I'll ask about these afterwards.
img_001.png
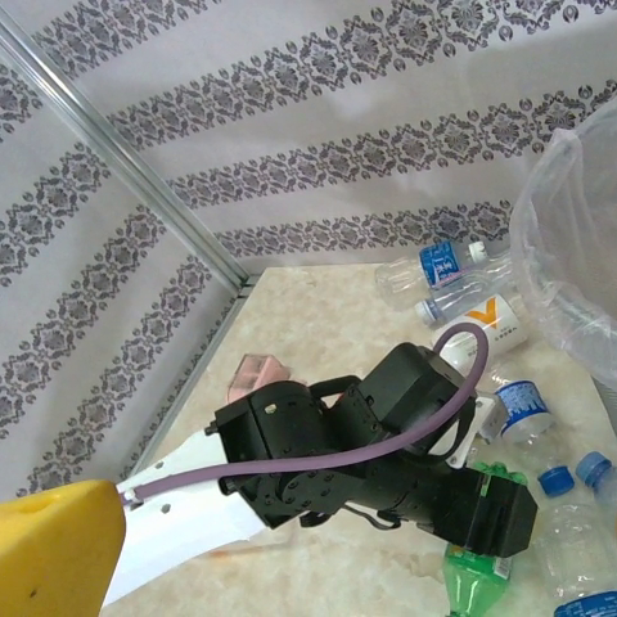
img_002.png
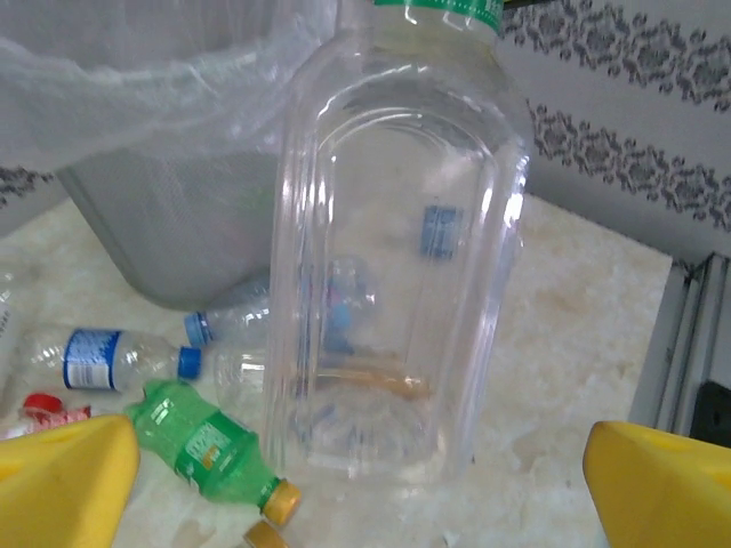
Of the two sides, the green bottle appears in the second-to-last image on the right.
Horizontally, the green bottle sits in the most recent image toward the left.
